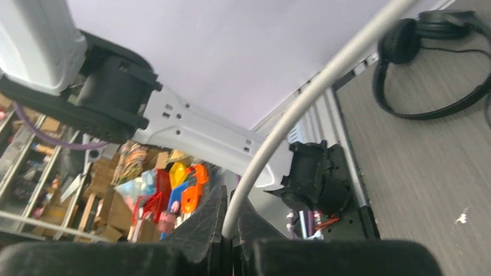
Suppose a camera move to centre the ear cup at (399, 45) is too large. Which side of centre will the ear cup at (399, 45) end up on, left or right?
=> left
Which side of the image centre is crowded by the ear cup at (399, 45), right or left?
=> right
